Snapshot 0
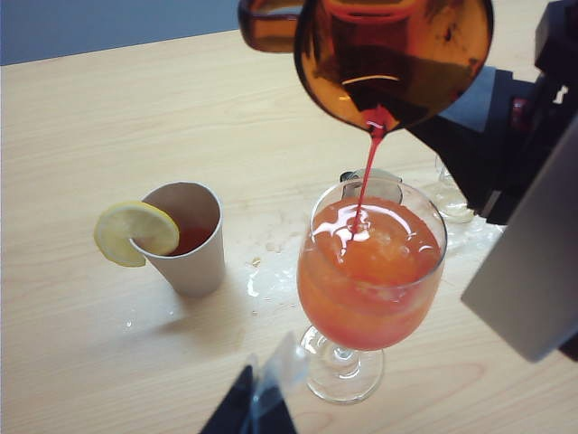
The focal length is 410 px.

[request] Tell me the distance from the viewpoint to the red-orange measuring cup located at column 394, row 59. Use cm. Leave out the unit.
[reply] 13.8
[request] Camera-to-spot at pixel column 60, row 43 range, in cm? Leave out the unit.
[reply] 60.4
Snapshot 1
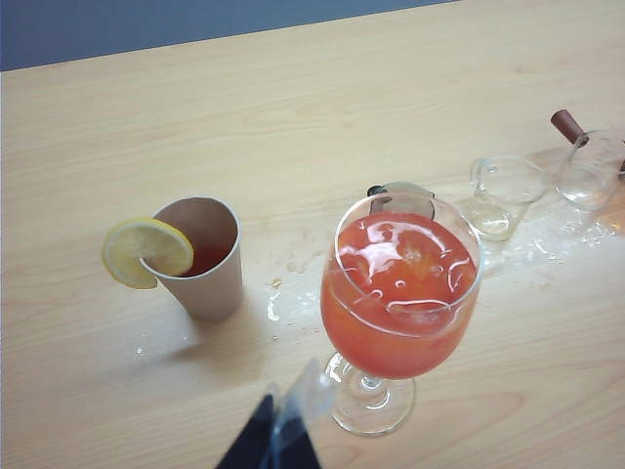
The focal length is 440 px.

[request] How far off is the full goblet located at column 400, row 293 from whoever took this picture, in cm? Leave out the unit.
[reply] 20.0
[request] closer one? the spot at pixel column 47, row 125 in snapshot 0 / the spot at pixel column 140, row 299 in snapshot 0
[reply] spot at pixel column 140, row 299 in snapshot 0
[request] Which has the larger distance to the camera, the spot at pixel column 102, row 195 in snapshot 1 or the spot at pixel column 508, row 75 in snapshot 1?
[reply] spot at pixel column 508, row 75 in snapshot 1
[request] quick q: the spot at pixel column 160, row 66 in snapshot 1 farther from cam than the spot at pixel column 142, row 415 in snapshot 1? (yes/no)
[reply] yes
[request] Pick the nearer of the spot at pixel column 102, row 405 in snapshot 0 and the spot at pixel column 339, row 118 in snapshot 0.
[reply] spot at pixel column 339, row 118 in snapshot 0
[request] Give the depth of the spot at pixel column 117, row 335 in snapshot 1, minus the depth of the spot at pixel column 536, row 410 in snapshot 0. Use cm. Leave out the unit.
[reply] 5.1
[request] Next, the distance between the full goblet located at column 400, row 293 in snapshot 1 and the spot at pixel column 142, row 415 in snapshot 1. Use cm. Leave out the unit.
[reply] 25.3
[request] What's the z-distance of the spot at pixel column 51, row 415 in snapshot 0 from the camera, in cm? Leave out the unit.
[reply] 33.1
